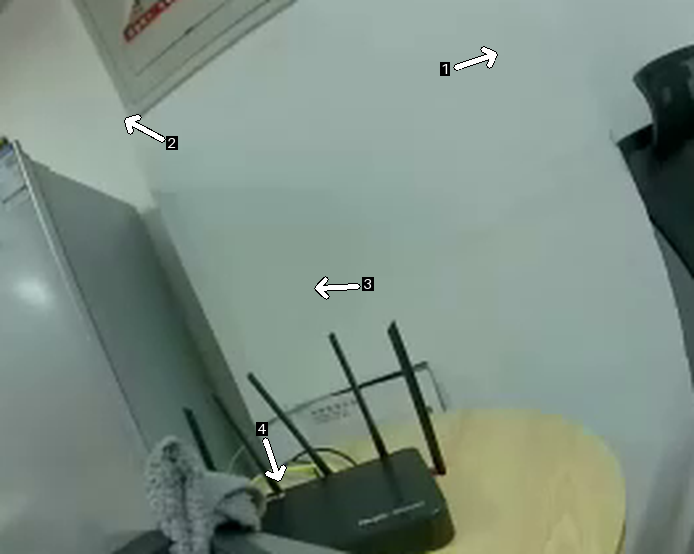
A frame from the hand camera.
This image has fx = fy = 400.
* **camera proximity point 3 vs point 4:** point 4
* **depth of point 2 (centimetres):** 76.3
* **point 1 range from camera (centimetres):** 67.3
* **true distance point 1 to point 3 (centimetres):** 50.9
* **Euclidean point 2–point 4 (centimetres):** 79.5
